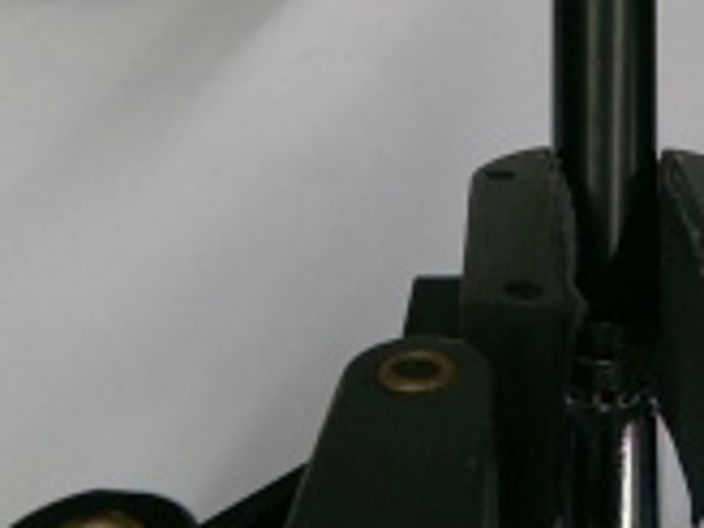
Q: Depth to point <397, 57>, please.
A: 21.4 centimeters
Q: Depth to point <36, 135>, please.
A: 21.3 centimeters
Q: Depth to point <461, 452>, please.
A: 6.2 centimeters
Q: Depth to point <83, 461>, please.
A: 18.1 centimeters
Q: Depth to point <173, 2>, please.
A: 22.5 centimeters
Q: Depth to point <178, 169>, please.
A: 20.6 centimeters
